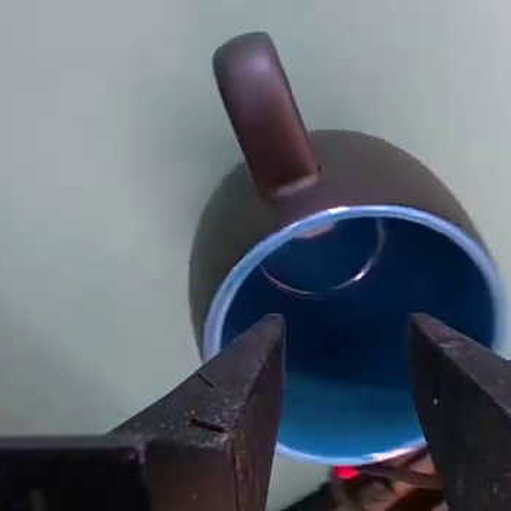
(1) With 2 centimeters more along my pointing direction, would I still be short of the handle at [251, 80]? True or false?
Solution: true
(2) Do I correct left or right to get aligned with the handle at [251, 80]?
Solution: left
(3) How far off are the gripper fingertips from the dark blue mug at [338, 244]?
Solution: 12.5 centimeters
